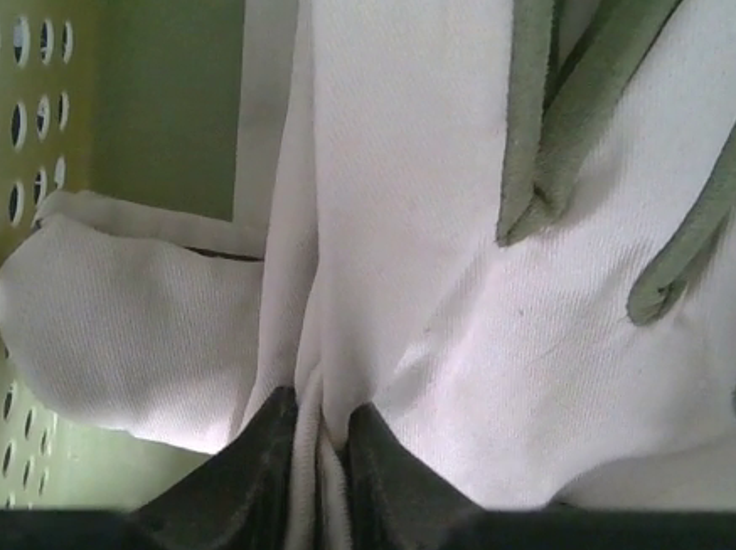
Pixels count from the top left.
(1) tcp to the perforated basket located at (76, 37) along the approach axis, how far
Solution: Around 58 mm forward.
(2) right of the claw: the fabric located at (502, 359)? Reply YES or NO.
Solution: YES.
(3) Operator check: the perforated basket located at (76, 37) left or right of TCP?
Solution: Pretty sure it's left.
